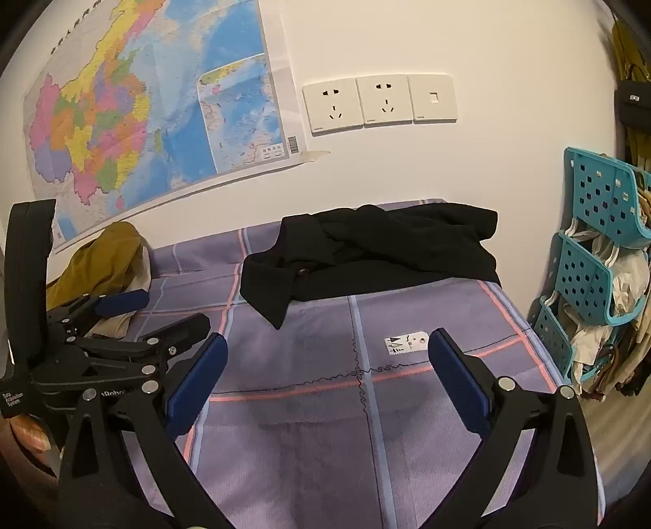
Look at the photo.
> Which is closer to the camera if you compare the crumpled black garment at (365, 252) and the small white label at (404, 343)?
small white label
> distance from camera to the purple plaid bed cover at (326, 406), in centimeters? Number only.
18.5
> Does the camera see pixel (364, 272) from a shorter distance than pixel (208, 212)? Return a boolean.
True
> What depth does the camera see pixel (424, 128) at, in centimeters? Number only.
34.2
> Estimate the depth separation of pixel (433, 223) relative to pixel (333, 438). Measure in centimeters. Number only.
18.5
